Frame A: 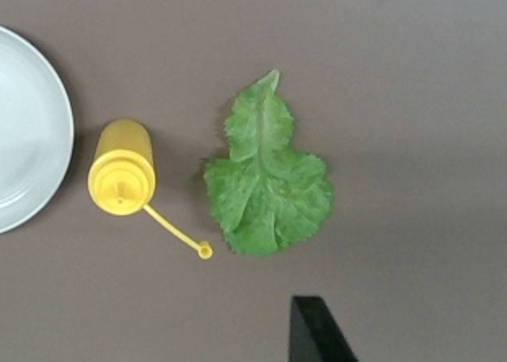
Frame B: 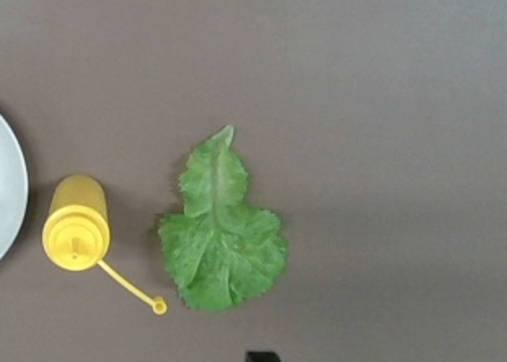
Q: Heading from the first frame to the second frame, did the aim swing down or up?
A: up
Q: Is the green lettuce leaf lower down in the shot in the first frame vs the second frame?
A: no
